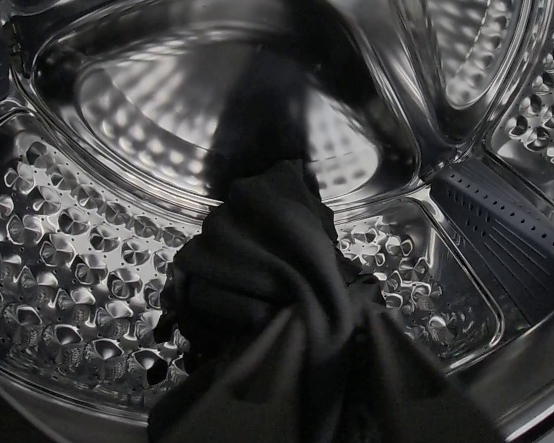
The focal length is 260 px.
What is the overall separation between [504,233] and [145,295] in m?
0.284

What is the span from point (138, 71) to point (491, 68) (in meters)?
0.323

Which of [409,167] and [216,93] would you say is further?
[409,167]

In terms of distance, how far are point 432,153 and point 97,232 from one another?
1.052 feet

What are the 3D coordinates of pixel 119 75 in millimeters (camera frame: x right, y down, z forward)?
(-129, -106, 173)

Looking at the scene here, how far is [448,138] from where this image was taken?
22.4 centimetres

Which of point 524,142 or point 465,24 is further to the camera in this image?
point 524,142

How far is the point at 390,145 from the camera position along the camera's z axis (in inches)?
8.91

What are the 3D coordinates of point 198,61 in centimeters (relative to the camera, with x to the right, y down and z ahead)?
(-6.2, -11.3, 16.8)

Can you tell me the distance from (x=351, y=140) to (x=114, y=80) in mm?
208

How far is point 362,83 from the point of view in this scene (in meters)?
0.177

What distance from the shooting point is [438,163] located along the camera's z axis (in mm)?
243

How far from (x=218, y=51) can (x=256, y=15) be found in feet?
0.127

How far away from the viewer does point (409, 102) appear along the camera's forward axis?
0.190 m

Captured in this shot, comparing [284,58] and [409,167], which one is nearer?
[284,58]

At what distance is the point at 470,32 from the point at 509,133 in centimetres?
11.7

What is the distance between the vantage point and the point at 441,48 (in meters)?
0.157

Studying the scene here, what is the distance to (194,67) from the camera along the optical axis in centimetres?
17.1

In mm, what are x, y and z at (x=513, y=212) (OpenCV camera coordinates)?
(179, 1, 151)

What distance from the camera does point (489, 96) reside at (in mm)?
191

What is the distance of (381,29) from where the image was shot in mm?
143
